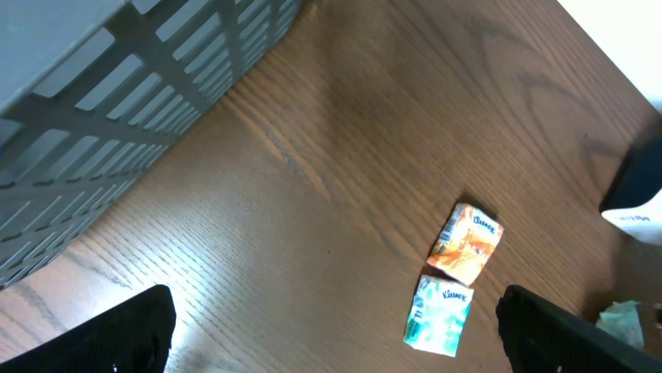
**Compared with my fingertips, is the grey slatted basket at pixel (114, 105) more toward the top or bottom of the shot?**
top

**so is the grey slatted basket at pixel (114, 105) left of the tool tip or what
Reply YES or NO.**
YES

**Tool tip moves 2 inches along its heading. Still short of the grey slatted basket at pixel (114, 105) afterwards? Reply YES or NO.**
YES

